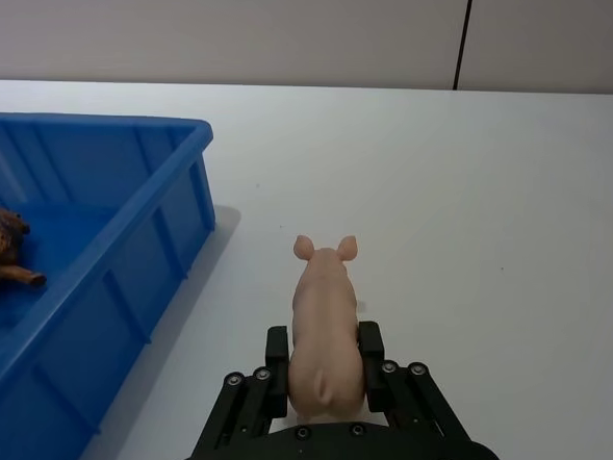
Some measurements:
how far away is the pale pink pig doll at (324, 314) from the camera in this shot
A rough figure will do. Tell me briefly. About 6 inches from the camera.
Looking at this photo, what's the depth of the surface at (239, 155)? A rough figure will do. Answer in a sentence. It's roughly 14 inches from the lens.
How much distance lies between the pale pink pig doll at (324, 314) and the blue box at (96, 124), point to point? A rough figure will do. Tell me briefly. 8 inches
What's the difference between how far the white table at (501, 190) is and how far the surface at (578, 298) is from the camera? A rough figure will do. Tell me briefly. 3 inches.
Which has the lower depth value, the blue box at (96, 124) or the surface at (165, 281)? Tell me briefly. Looks like the surface at (165, 281).
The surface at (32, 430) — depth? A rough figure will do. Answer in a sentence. The camera is 6 inches from the surface at (32, 430).
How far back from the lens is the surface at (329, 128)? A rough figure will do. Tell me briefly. Roughly 16 inches from the viewpoint.
